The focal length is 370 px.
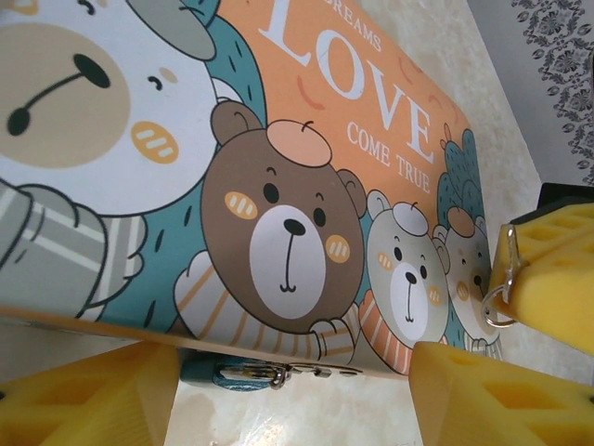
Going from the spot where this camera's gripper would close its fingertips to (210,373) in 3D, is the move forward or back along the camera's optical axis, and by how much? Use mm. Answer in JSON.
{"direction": "forward", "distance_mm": 22}

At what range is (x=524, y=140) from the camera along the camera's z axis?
0.576 meters

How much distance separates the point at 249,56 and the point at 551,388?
0.319 feet

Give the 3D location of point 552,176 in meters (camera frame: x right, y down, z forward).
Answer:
(0.411, -0.078, 0.566)

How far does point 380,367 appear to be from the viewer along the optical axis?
0.309 feet

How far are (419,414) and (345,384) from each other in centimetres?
10.1

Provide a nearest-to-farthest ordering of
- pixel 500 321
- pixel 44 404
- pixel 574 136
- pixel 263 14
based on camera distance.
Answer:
pixel 44 404 < pixel 263 14 < pixel 500 321 < pixel 574 136

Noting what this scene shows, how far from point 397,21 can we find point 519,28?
32.9cm

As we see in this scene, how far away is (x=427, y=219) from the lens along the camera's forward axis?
13.1 cm

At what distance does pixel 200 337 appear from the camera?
6.6 centimetres

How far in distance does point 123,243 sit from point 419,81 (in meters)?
0.141

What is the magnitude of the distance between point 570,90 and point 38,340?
679mm

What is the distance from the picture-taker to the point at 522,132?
1.886ft

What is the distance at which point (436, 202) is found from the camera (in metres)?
0.138

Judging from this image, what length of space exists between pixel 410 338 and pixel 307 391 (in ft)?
0.264

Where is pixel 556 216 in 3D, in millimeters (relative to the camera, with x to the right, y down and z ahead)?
(99, -4, 134)

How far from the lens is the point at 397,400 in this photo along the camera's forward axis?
0.674 ft

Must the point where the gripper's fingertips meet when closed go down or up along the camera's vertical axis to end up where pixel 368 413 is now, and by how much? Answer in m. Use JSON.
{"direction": "down", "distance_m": 0.063}

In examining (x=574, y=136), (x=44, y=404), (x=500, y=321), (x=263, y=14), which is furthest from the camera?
(x=574, y=136)

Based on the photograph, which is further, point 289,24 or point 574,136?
point 574,136

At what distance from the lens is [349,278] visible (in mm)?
96

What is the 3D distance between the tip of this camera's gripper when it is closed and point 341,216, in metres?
0.039

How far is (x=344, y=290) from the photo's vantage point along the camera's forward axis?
9.3 centimetres

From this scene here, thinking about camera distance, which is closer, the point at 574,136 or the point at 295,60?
the point at 295,60

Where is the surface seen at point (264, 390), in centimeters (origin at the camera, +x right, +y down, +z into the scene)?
(-1.1, 6.9, 15.2)

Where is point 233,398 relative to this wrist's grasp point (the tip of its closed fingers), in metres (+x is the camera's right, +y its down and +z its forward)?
(-0.023, 0.033, 0.049)
